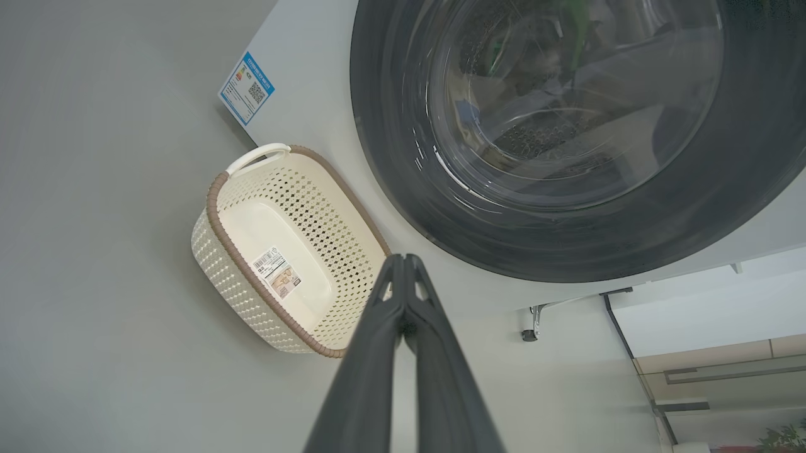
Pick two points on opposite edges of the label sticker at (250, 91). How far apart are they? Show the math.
Physical size ≈ 7.1 cm
Edge pixels: (230, 76), (263, 102)
Size in pixels = √((263 - 230)² + (102 - 76)²) = 42 px
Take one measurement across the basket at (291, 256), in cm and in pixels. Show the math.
Physical size ≈ 24.3 cm
Edge pixels: (232, 306), (357, 201)
Size in pixels = √((357 - 232)² + (306 - 201)²) = 163 px
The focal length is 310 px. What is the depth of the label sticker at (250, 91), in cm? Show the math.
Distance from the camera = focal length · physical size / size in pixels = 310 · 7.1 / 42 = 52.4 cm
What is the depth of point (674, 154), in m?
0.335
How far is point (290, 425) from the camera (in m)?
0.448
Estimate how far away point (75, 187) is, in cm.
36.5
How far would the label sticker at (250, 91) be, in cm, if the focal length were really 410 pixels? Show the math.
Distance from the camera = focal length · physical size / size in pixels = 410 · 7.1 / 42 = 69.3 cm
